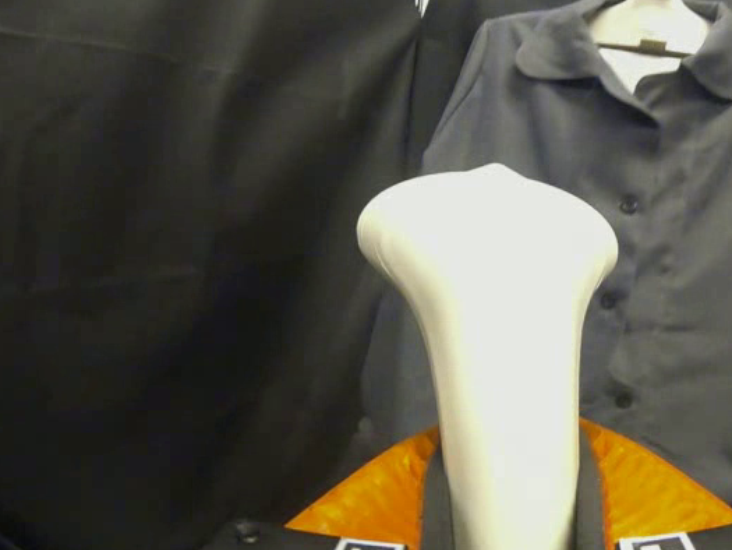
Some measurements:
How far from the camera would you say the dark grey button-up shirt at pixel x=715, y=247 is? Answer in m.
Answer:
0.307
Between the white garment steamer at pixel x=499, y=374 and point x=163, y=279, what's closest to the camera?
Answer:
white garment steamer at pixel x=499, y=374
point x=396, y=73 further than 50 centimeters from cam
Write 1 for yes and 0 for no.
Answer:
1
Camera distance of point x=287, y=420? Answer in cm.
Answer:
111.1
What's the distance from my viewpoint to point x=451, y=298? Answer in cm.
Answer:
12.3
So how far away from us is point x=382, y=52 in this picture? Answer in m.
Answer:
1.156
